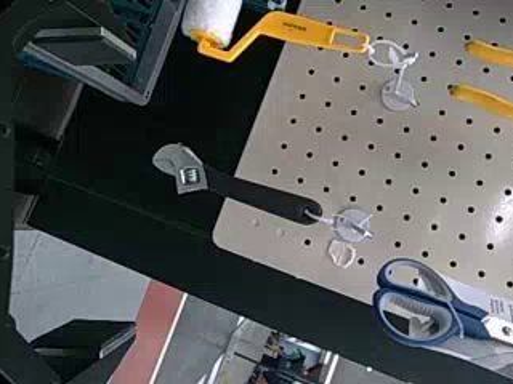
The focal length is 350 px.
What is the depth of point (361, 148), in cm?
36.4
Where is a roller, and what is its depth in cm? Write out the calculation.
Pixel: (305, 34)
Opposite edges: (183, 31), (355, 31)
Apparent span = 355 − 183 = 172 px
Real span ≈ 14.4 cm
Depth = focal length × real span / apparent span = 350 × 14.4 / 172 = 29.3 cm
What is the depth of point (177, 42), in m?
0.44
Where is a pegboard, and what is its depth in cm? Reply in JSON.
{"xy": [496, 207], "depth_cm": 34.7}
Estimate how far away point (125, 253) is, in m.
0.43
